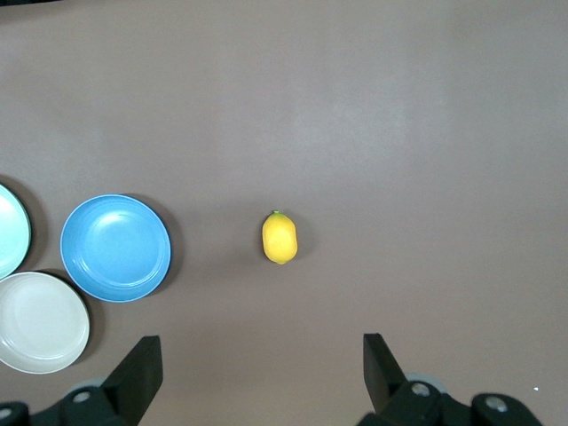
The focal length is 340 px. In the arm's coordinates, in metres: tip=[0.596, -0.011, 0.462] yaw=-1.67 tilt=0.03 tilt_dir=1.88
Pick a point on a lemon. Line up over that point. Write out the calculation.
Lemon: pixel (279, 230)
Spot straight below the gripper: (284, 217)
Offset right in the picture: about -0.008 m
Offset up in the picture: about -0.020 m
Picture right, in the arm's axes = (cos(yaw), sin(yaw)) = (cos(-1.67), sin(-1.67)) = (-0.099, -0.995)
Picture up, in the arm's axes = (-sin(yaw), cos(yaw)) = (0.995, -0.099)
Move = offset right * picture right + offset up * picture up = -0.008 * (-0.099, -0.995) + (-0.020) * (0.995, -0.099) = (-0.019, 0.010) m
Target = tip + move = (0.596, -0.011) + (-0.019, 0.010) = (0.577, -0.001) m
Length of the move = sqrt((-0.019)^2 + 0.010^2) = 0.021 m
Lined up already (within 0.02 m)? 0.021 >= 0.02, so no
